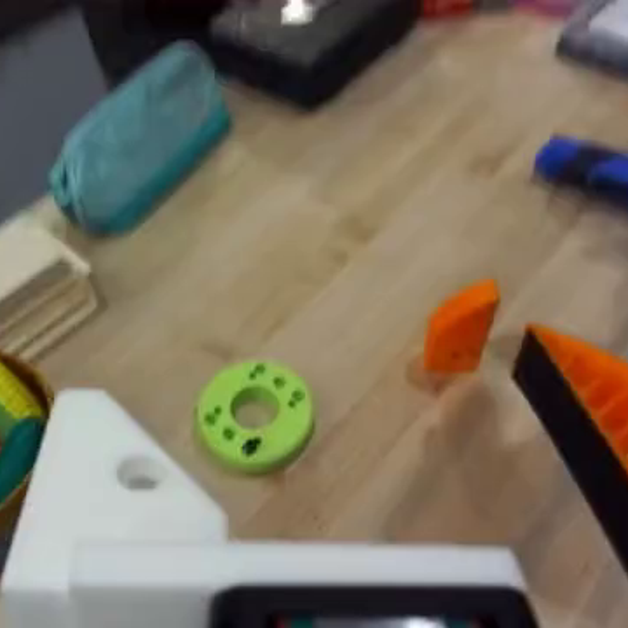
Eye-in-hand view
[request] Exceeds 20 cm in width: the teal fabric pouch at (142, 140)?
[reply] No
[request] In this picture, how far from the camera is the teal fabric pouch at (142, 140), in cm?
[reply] 63.9 cm
